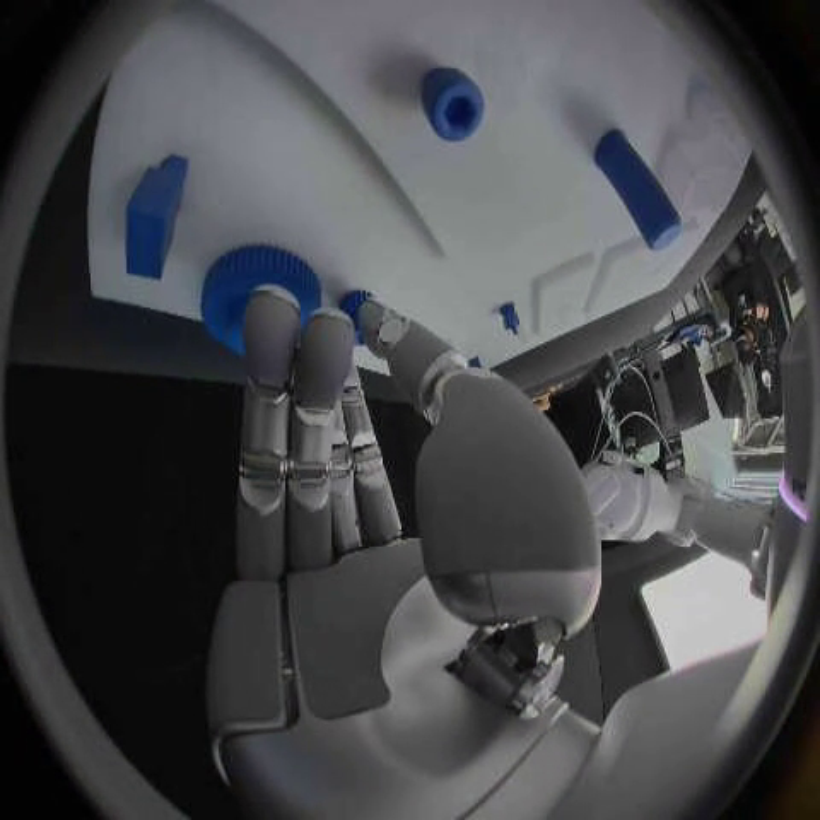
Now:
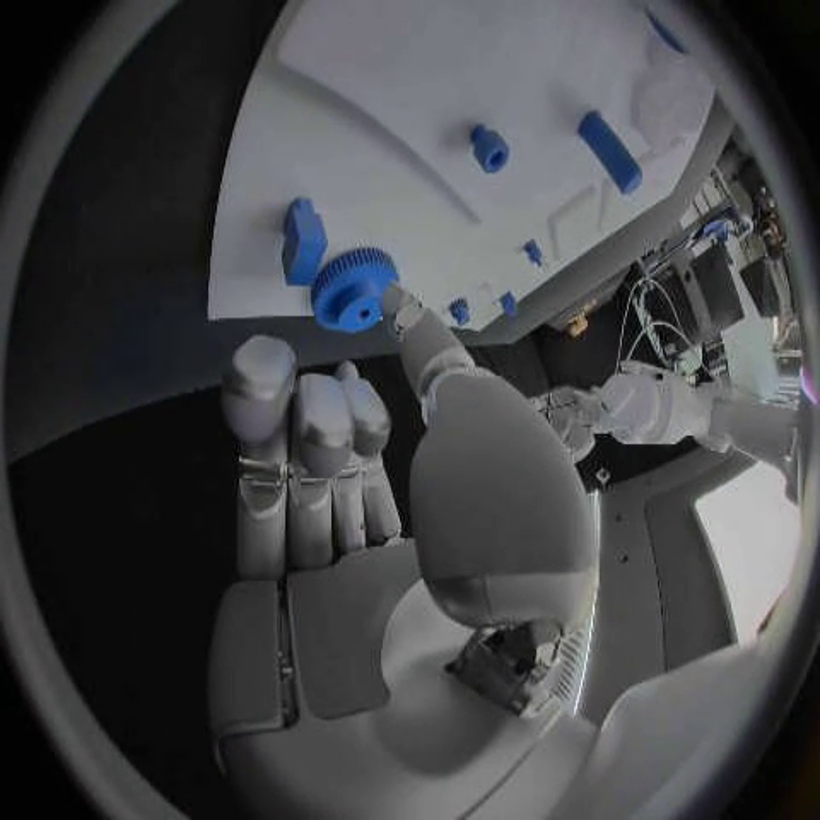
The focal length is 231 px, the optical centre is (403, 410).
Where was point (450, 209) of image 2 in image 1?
[400, 221]
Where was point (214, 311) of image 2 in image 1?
[96, 286]
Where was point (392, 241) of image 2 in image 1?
[316, 247]
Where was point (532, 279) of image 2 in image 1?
[504, 348]
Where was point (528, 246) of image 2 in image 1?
[505, 309]
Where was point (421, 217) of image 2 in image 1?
[355, 222]
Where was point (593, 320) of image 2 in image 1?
[555, 403]
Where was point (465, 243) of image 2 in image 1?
[421, 280]
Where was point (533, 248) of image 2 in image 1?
[510, 312]
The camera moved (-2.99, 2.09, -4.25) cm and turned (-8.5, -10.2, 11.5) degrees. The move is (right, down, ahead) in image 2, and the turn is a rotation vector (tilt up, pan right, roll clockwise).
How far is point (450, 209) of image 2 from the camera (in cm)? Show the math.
Match in image 1: (400, 221)
Lens distortion: too large to triangulate
Depth by eye ≈ 12.0 cm
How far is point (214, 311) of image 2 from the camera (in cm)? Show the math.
Match in image 1: (96, 286)
Lens distortion: too large to triangulate
Depth by eye ≈ 10.4 cm
